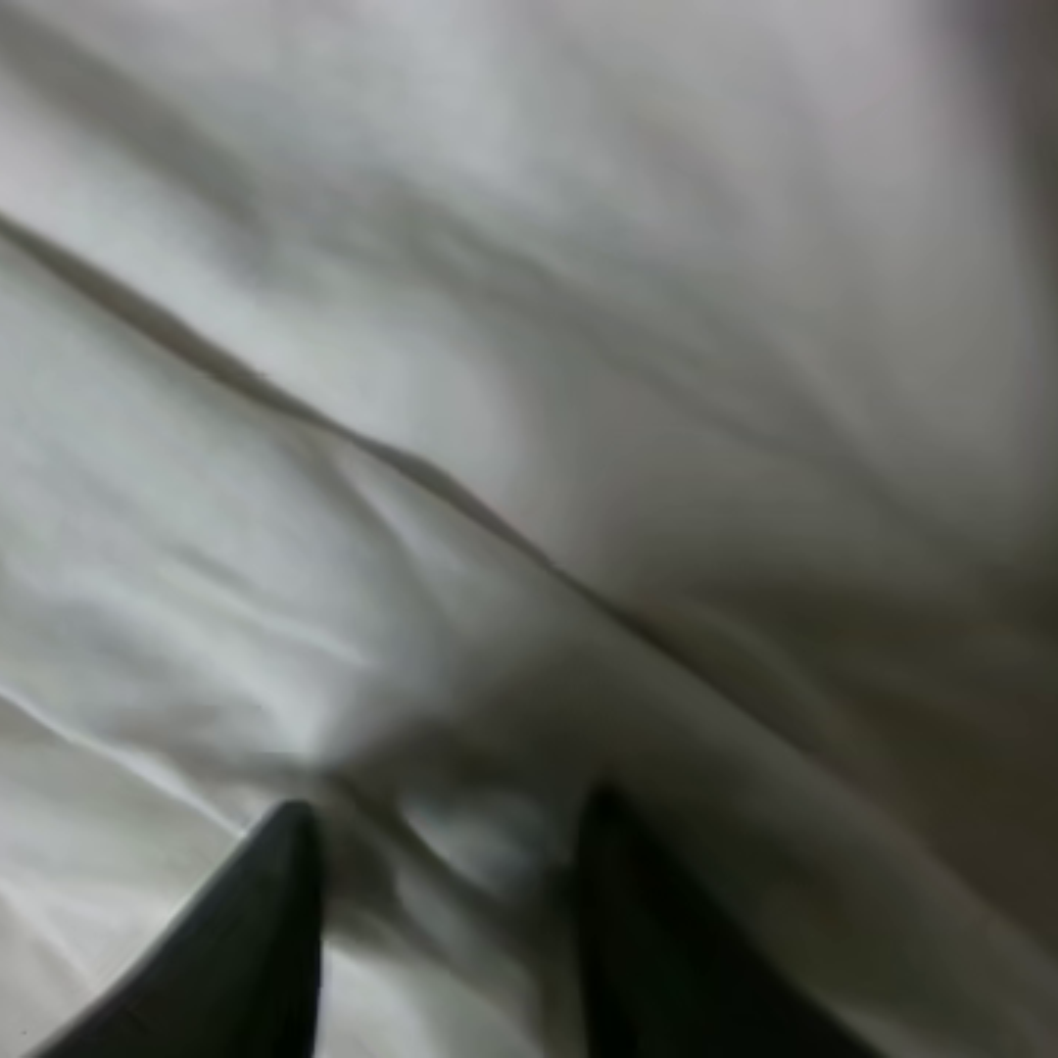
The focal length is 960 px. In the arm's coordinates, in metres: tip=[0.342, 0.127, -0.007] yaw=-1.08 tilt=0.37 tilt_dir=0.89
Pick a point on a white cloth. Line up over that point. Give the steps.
White cloth: pixel (421, 412)
Spot straight below the gripper: (450, 843)
Offset right in the picture: about -0.003 m
Offset up in the picture: about 0.046 m
Picture right, in the arm's axes = (cos(yaw), sin(yaw)) = (cos(-1.08), sin(-1.08)) = (0.471, -0.882)
Picture up, in the arm's axes = (-sin(yaw), cos(yaw)) = (0.882, 0.471)
Move = offset right * picture right + offset up * picture up = -0.003 * (0.471, -0.882) + 0.046 * (0.882, 0.471) = (0.039, 0.024) m
New position = tip + move = (0.342, 0.127) + (0.039, 0.024) = (0.381, 0.151) m
Length of the move = sqrt(0.039^2 + 0.024^2) = 0.046 m
Lined up before the move (within 0.02 m)? 0.046 >= 0.02, so no
